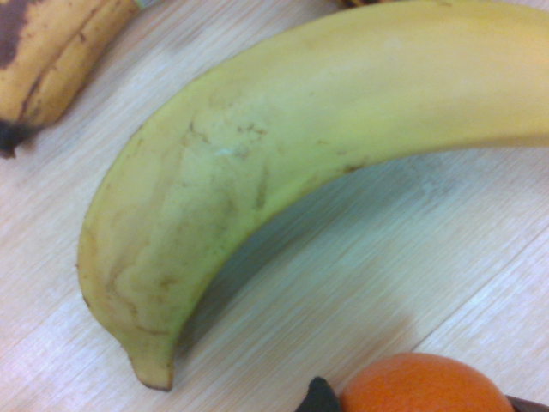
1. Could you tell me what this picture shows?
A large yellow-green banana lies on a pale wood-grain surface, with a browned banana in the top left corner and a round orange fruit at the bottom edge.
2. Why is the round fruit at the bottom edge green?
The round fruit at the bottom edge is actually orange, not green.
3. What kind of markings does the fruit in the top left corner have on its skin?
It has dark brown patches and streaks on its skin.
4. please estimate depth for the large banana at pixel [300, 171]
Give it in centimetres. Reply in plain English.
The range from the camera to the large banana at pixel [300, 171] is 11.8 cm.
